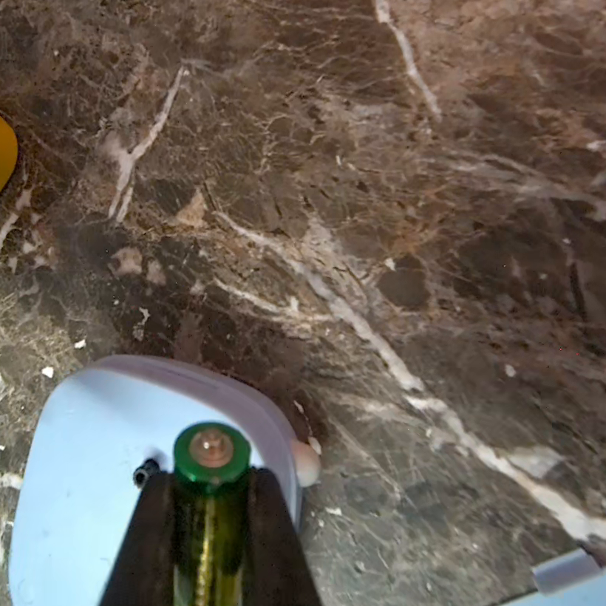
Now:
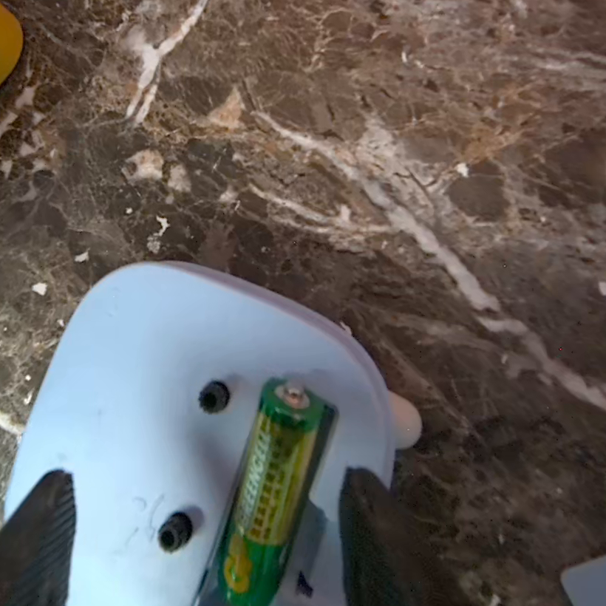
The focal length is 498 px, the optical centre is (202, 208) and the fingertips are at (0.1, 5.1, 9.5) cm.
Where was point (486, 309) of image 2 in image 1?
[412, 389]
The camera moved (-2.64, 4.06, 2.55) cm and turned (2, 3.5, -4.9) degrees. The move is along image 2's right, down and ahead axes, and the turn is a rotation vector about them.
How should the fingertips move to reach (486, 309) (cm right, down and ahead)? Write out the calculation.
Match in image 1: (412, 389)
Lens distortion: small
Corrected for the turn = (412, 389) rotated by (-2, -3.5, 4.9) degrees = (363, 421)
Parallax in x = 363 - 486 = -123 px
Pixels from centre = 363 - 202 = 161 px
Depth = (focal length * move right - pixels from centre * move ahead) / parallax = (498 * (-2.64) - 161 * 2.55) / (-123) = (-1314.72 - 410.55) / (-123) = -1725.27 / (-123) = 14.0 cm
Right of the camera ~ 8.0 cm
Down from the camera ~ 2.6 cm
Offset = (right, down, depth) - fingertips = (8.0, 2.6, 14.0) - (0.1, 5.1, 9.5) = (7.9, -2.5, 4.5) cm
If I closed now, would that point be between the fingertips? no
